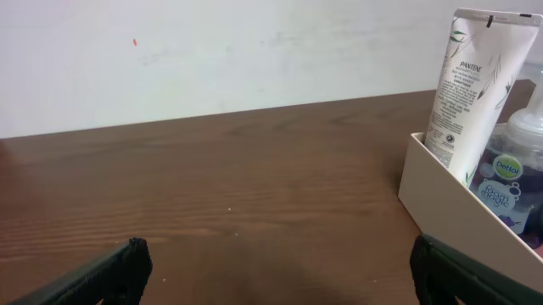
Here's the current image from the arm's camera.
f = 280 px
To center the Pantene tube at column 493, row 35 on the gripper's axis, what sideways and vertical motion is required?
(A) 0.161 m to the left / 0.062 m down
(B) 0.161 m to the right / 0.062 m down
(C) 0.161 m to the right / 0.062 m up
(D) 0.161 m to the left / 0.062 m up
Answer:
C
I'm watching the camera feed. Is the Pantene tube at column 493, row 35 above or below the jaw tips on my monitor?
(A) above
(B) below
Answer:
A
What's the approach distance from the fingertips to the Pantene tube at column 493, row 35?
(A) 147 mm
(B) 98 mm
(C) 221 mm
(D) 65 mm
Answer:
A
